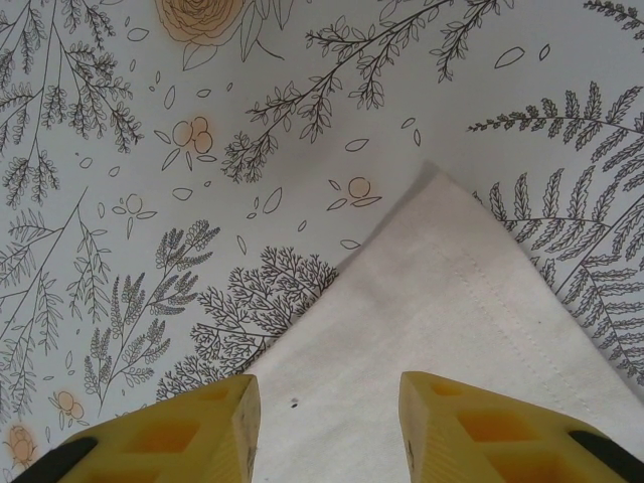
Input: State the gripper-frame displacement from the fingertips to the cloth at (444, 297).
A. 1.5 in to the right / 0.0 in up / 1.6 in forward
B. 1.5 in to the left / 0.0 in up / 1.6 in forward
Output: A
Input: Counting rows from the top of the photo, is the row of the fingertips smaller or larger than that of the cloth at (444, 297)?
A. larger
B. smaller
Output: A
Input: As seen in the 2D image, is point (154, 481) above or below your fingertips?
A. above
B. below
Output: B
